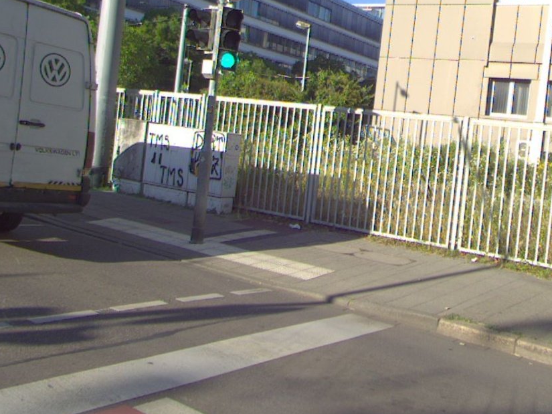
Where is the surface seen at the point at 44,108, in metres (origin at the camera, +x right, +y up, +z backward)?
(-2.33, 0.99, -7.23)

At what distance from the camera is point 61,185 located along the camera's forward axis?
744 centimetres

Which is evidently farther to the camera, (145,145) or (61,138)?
(145,145)

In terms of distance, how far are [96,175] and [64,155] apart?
380mm

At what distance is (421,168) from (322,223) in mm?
2687

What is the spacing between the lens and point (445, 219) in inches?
384

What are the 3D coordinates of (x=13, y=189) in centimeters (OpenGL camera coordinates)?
(-253, 18, -702)

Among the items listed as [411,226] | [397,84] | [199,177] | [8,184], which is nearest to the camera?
[8,184]

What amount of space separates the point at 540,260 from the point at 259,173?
5.34 metres

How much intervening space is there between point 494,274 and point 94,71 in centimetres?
532

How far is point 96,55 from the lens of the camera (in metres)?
7.64

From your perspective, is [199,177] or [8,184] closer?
[8,184]

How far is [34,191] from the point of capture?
23.8ft

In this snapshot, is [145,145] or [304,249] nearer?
[304,249]

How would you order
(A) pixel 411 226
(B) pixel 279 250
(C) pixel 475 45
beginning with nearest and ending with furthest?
(B) pixel 279 250 → (A) pixel 411 226 → (C) pixel 475 45

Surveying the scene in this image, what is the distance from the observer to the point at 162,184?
12.5 m

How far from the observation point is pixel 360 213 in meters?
10.7

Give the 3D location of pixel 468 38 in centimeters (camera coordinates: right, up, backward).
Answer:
(812, 685, -2673)

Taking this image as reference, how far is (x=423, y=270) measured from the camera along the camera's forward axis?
8.18 metres

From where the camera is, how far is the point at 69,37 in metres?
7.39

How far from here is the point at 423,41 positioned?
28041mm

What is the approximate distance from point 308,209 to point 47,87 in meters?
5.00

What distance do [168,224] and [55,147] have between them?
317cm
